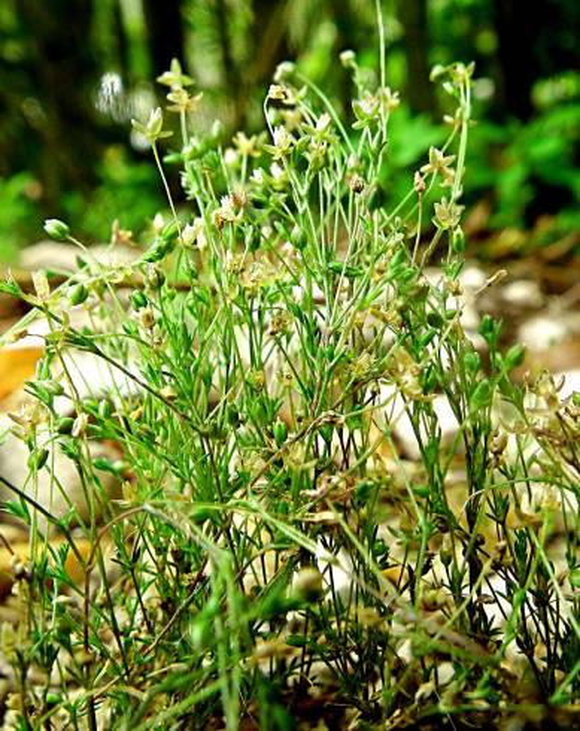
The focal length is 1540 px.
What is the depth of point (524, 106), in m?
0.649
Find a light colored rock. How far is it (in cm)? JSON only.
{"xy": [70, 255], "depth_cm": 51.4}
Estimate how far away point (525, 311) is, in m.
0.499
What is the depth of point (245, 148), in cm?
29.6
